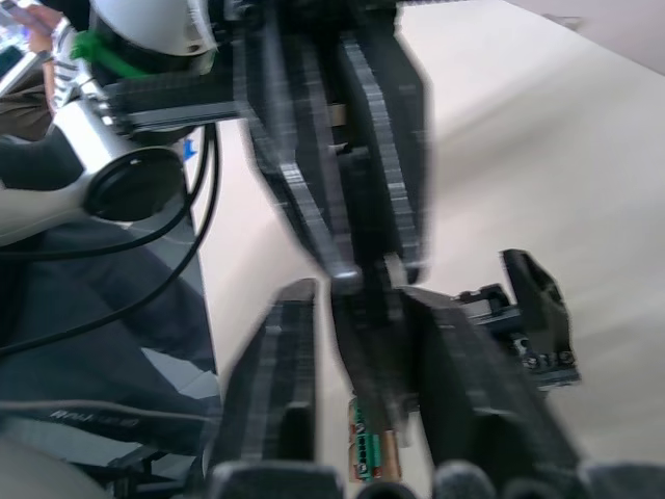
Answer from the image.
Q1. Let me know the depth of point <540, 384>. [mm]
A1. approximately 167 mm

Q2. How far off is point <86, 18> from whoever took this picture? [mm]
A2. approximately 190 mm

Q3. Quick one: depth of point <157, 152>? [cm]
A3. approximately 24.4 cm

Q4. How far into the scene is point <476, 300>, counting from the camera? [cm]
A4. approximately 18.6 cm

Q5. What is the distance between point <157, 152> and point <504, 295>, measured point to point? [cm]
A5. approximately 20.9 cm

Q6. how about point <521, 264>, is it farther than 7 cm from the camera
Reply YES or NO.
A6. YES

